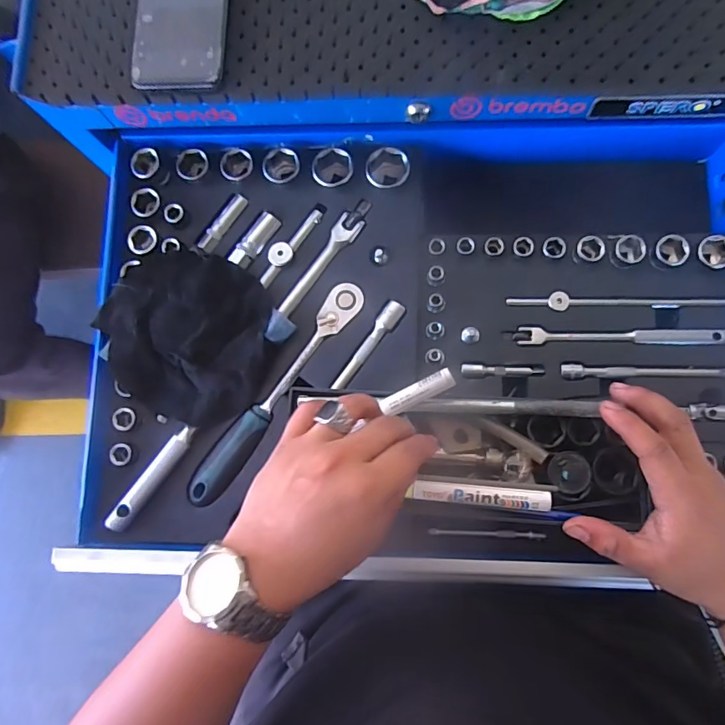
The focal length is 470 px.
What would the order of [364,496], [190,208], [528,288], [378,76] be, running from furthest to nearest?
1. [190,208]
2. [528,288]
3. [378,76]
4. [364,496]

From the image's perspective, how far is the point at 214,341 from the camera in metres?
0.438

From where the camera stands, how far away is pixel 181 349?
0.433 m

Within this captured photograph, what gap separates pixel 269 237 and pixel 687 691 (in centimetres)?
52.5

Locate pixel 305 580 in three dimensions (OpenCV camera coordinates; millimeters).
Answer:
(-32, 126, 269)

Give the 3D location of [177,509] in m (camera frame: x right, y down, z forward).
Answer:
(-0.166, 0.134, 0.432)

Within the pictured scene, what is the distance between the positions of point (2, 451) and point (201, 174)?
136.0cm

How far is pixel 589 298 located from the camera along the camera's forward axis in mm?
422

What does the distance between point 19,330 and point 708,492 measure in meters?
1.106

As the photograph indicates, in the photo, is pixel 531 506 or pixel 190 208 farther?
pixel 190 208

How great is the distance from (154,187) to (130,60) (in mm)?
101

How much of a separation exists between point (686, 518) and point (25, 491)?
66.94 inches

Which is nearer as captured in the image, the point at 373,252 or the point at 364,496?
the point at 364,496

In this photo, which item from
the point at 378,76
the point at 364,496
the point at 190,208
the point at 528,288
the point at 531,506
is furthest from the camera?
the point at 190,208

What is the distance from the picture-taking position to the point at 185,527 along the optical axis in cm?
43.0

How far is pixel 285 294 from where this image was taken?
45.3 centimetres

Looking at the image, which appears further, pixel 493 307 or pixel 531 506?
pixel 493 307

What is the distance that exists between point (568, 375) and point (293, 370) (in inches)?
9.78

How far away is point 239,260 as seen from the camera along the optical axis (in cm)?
46.3

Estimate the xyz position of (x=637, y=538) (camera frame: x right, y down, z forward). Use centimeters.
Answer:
(19.3, 12.4, 31.6)

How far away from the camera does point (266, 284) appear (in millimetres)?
457

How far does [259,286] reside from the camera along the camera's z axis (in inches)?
17.93

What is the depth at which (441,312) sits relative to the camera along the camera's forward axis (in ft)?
1.432
